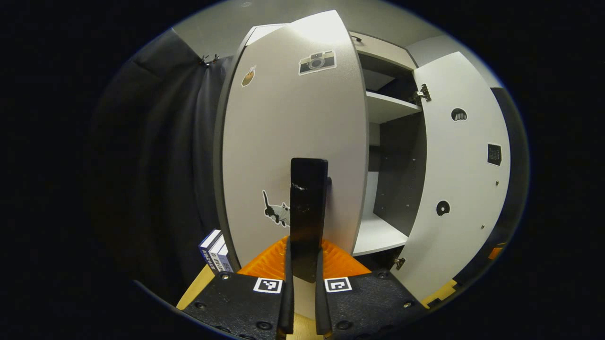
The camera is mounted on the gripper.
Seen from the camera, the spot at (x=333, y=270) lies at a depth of 7.2 cm.
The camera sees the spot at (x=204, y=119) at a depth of 25.3 cm.
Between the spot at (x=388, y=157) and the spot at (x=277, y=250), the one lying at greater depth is the spot at (x=388, y=157).
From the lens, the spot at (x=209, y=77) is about 23.9 cm away.
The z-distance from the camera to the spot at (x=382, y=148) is 19.6 cm.
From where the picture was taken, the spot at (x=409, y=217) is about 13.3 cm away.
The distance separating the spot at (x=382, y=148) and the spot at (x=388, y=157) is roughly 2.0 cm.
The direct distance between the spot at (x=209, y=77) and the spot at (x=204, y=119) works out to 13.3 cm.
